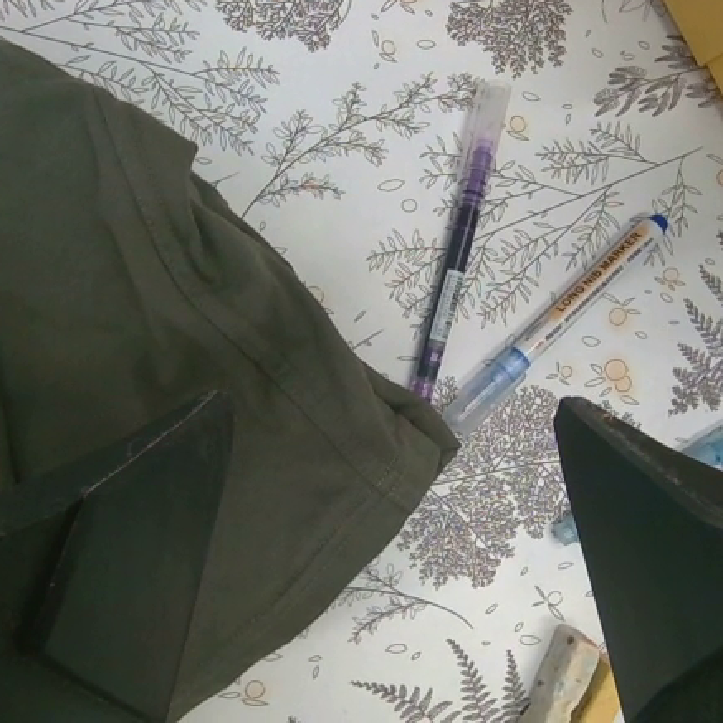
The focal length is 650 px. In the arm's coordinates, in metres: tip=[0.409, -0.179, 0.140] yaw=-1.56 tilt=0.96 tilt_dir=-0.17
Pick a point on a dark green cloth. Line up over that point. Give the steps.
Dark green cloth: at (75, 285)
Where the gripper would land: (338, 397)
Gap right in the picture ≈ -0.089 m
Gap up in the picture ≈ 0.037 m
Picture right, in the arm's axes = (cos(yaw), sin(yaw)) = (cos(-1.56), sin(-1.56)) = (0.011, -1.000)
Picture up, in the arm's axes = (-sin(yaw), cos(yaw)) = (1.000, 0.011)
Move = gap right * picture right + gap up * picture up = -0.089 * (0.011, -1.000) + 0.037 * (1.000, 0.011) = (0.036, 0.089) m
Target = tip + move = (0.409, -0.179) + (0.036, 0.089) = (0.445, -0.090) m
Length of the move = sqrt(0.036^2 + 0.089^2) = 0.096 m
Lined up before moving (within 0.02 m)? 0.096 >= 0.02, so no
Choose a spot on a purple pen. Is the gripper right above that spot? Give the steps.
Purple pen: at (490, 98)
Where the gripper would land: (338, 397)
Gap right in the picture ≈ 0.067 m
Gap up in the picture ≈ 0.124 m
Picture right, in the arm's axes = (cos(yaw), sin(yaw)) = (cos(-1.56), sin(-1.56)) = (0.011, -1.000)
Picture up, in the arm's axes = (-sin(yaw), cos(yaw)) = (1.000, 0.011)
Move = gap right * picture right + gap up * picture up = 0.067 * (0.011, -1.000) + 0.124 * (1.000, 0.011) = (0.125, -0.066) m
Target = tip + move = (0.409, -0.179) + (0.125, -0.066) = (0.534, -0.245) m
Length of the move = sqrt(0.125^2 + (-0.066)^2) = 0.141 m
Lined up (within 0.02 m)? 0.141 >= 0.02, so no
